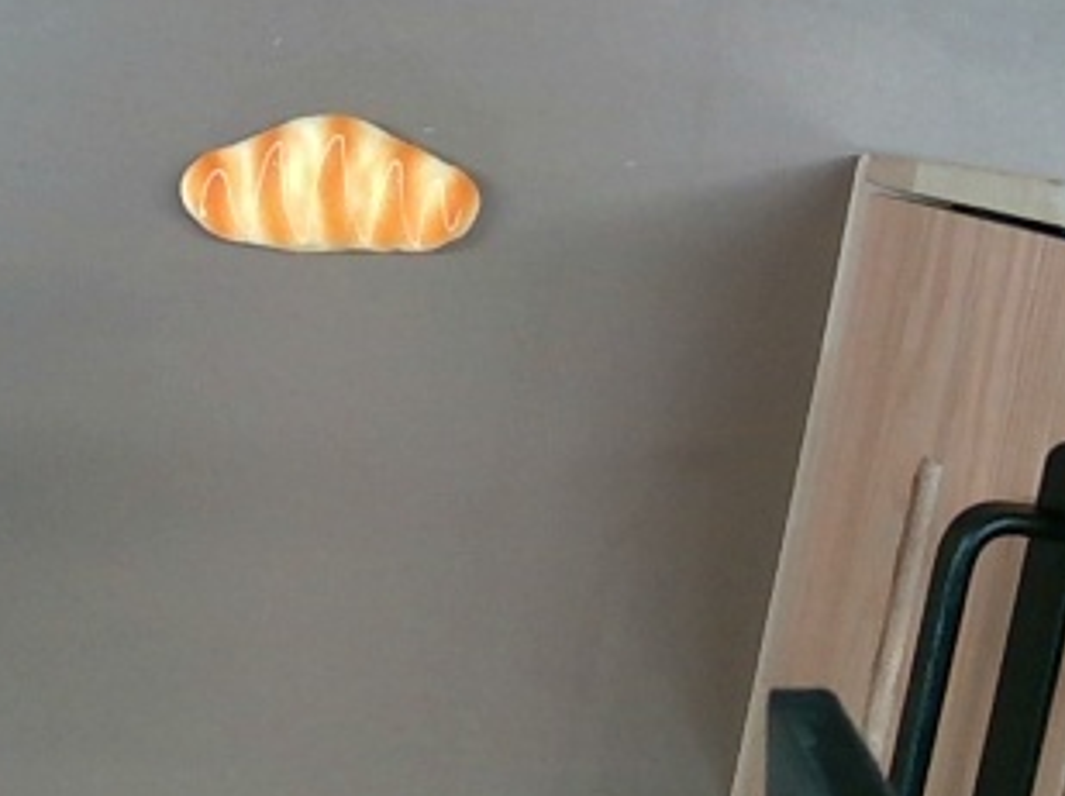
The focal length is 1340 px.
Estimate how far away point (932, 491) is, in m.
0.49
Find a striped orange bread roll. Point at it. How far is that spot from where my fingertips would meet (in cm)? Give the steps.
Where the fingertips would meet: pixel (366, 655), depth ~ 16.3 cm
Striped orange bread roll: pixel (329, 191), depth ~ 60.1 cm
Forward = object depth - fingertip depth = 60.1 - 16.3 = 43.8 cm
Right of the fingertips ~ -4.9 cm
Down from the fingertips ~ -6.8 cm
Total distance = sqrt(forward**2 + right**2 + down**2) = sqrt(43.8**2 + (-4.9)**2 + (-6.8)**2) = 44.6 cm
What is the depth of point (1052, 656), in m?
0.38
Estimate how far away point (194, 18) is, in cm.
63.0
